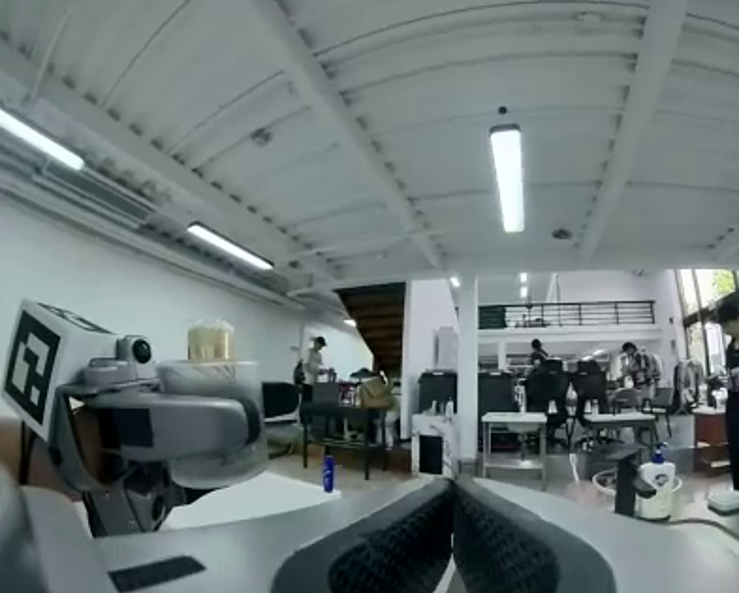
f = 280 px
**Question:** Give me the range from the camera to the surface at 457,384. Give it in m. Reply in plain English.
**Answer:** It's 3.49 m away.

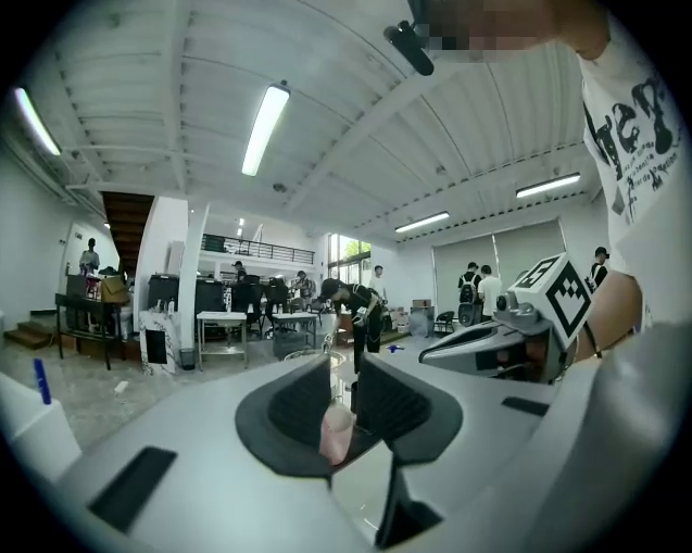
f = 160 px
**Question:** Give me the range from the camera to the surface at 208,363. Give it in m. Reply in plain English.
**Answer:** It's 2.10 m away.

